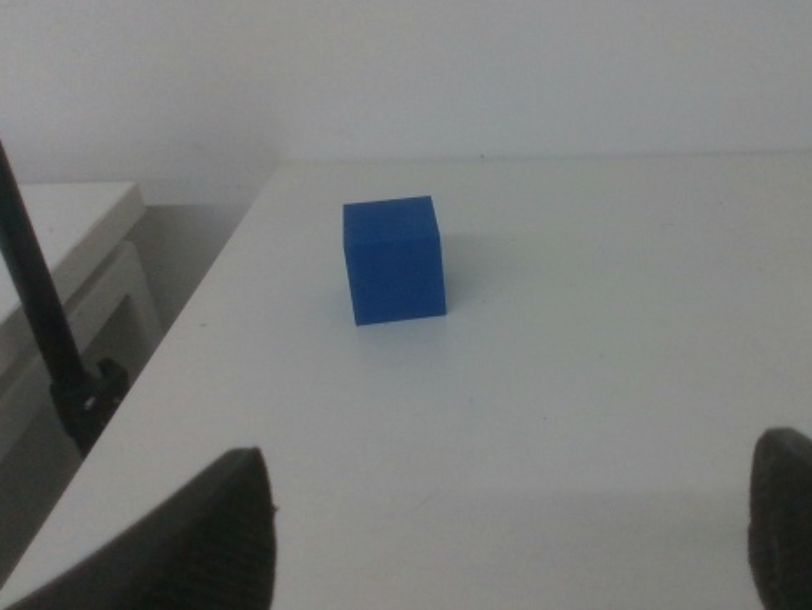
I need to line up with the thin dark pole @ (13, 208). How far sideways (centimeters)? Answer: I'd say 26.7cm left.
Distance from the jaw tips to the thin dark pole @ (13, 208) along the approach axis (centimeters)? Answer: 32.5cm or so.
